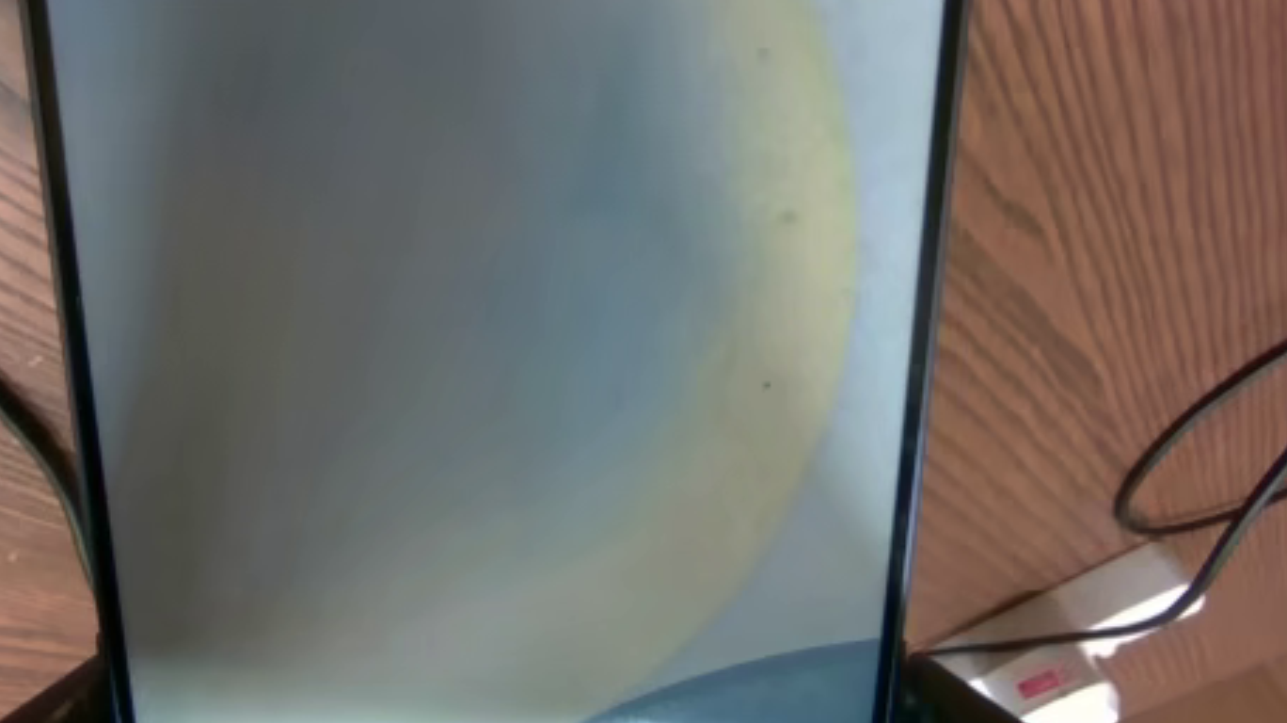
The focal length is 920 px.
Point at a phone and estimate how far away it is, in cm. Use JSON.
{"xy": [500, 122], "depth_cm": 6.4}
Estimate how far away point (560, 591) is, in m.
0.076
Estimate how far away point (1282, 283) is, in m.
0.281
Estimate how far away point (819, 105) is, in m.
0.064
